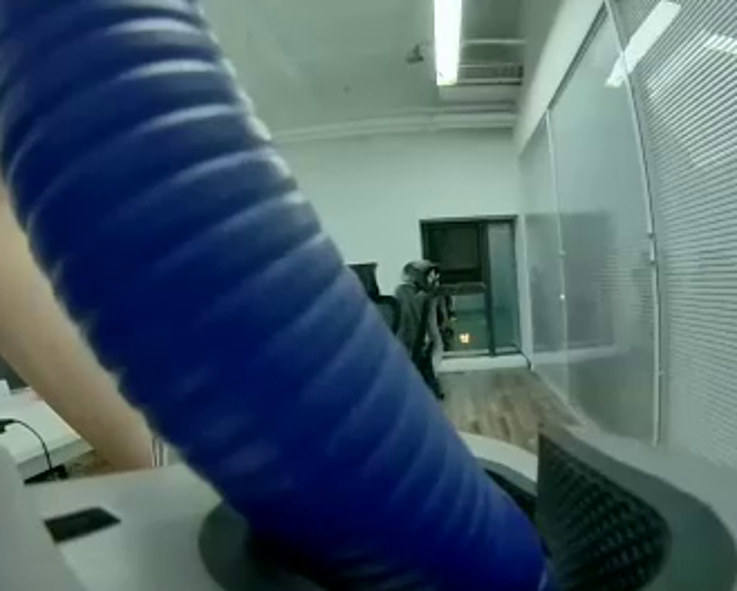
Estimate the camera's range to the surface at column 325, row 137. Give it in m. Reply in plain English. That's 4.07 m.
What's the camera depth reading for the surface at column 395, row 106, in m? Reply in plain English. Its depth is about 3.72 m.
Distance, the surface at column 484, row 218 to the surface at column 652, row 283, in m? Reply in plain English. Looks like 2.97 m.
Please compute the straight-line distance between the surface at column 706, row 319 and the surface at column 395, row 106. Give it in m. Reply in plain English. It's about 3.90 m.
